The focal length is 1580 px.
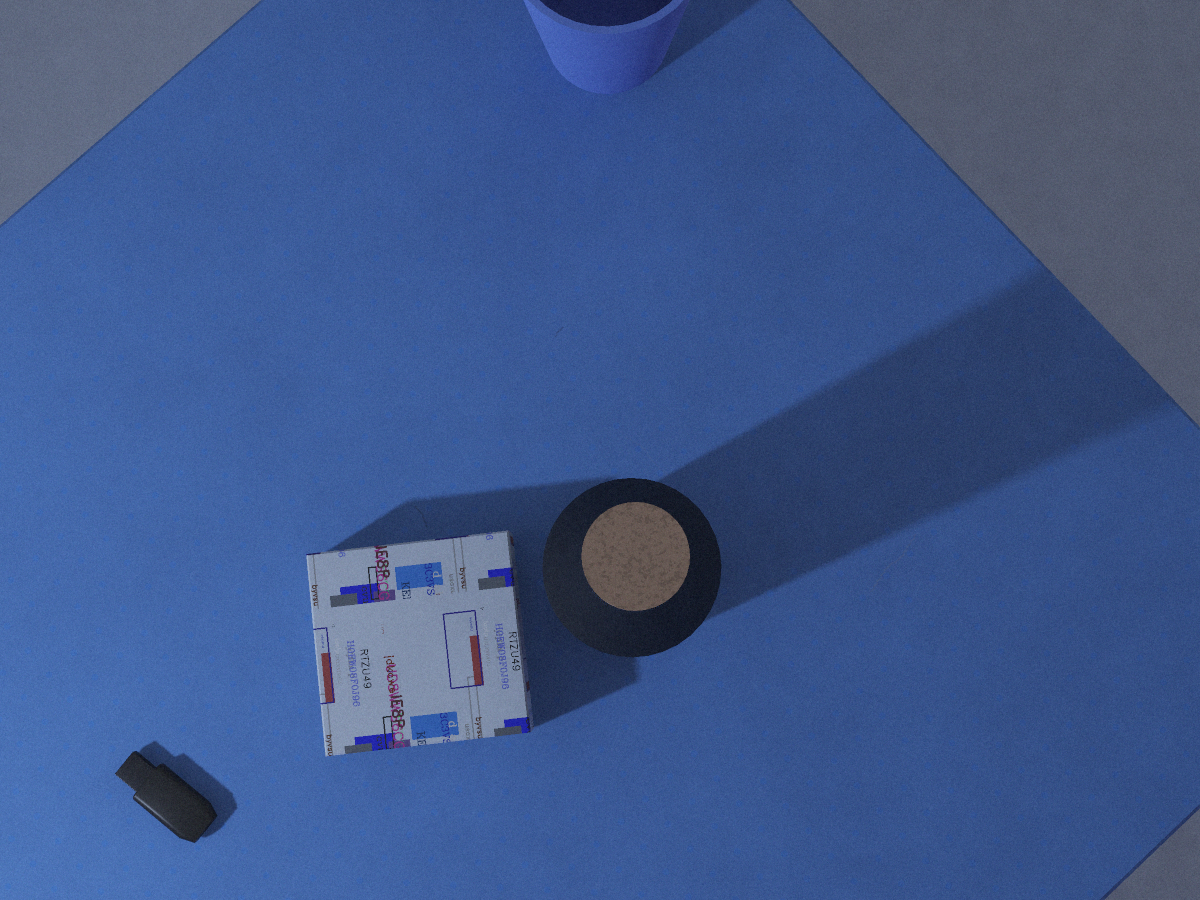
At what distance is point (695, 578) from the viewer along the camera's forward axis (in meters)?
0.50

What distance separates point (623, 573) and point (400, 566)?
223 mm

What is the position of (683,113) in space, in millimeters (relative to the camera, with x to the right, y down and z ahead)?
(36, -147, 687)

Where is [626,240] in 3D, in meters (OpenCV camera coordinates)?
(0.011, -0.090, 0.681)

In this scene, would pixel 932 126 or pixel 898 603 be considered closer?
pixel 898 603

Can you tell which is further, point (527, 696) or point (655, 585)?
point (527, 696)

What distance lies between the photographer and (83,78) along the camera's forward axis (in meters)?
1.58

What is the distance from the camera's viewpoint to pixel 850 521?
0.67m

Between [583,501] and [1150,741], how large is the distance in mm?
290

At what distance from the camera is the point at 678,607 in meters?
0.50

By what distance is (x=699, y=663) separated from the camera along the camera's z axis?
66.1 centimetres

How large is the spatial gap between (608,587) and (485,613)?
8.28 inches

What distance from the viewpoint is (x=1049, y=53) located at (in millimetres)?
1572

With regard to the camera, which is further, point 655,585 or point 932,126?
point 932,126

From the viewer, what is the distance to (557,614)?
1.724 ft

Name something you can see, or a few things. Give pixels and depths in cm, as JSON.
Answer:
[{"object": "bottle", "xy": [631, 567], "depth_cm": 43.5}, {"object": "box", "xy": [419, 643], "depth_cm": 63.6}]

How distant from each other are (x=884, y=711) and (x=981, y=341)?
163 millimetres

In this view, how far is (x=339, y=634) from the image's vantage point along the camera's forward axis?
0.64 metres
